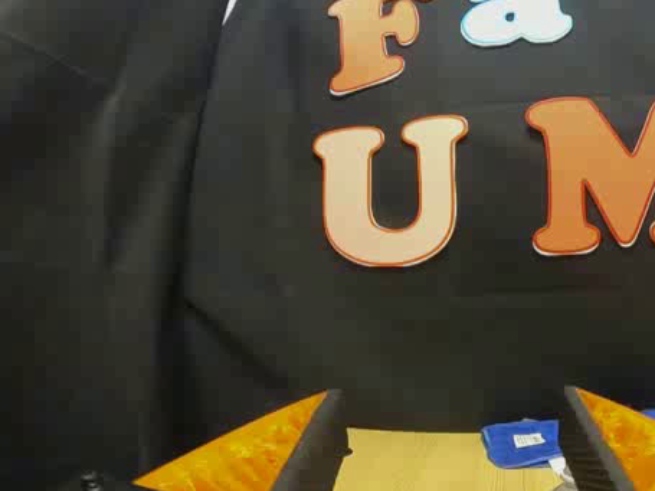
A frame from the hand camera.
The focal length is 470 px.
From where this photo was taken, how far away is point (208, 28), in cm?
109.6 cm
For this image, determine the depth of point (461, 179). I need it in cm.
77.8 cm
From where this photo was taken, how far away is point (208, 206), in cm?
98.1 cm
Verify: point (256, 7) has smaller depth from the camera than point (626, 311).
No
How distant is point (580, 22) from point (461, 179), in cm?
45.3 cm
